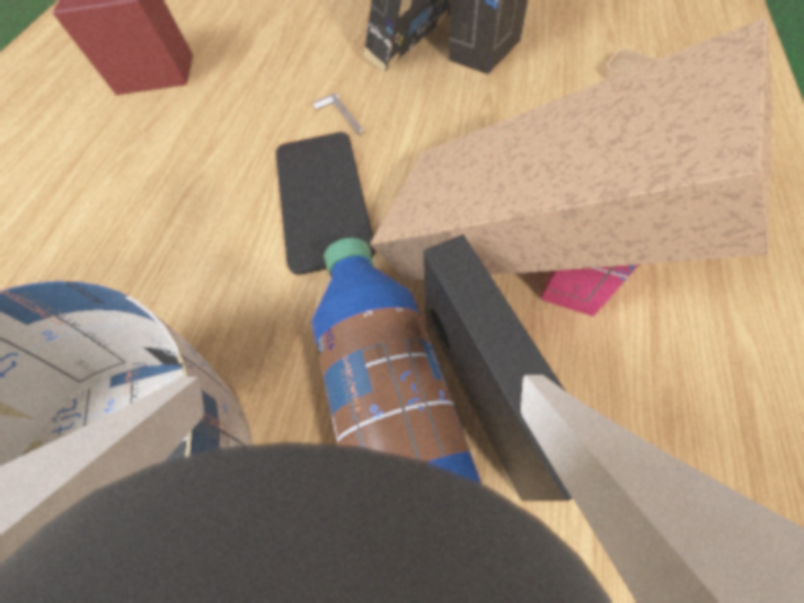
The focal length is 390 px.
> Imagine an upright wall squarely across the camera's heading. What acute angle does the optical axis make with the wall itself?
about 28 deg
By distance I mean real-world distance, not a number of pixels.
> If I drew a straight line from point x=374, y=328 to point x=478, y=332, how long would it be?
about 53 mm
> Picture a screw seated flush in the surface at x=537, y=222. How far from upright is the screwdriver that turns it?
about 90 deg
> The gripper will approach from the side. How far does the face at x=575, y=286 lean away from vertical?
about 0 deg
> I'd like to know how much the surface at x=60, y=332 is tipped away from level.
about 83 deg
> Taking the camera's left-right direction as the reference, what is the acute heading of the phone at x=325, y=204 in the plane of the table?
about 77 deg
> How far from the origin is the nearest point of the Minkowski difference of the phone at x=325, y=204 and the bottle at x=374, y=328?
about 16 mm
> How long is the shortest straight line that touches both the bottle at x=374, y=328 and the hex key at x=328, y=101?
about 148 mm
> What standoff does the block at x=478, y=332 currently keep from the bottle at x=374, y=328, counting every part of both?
about 7 mm
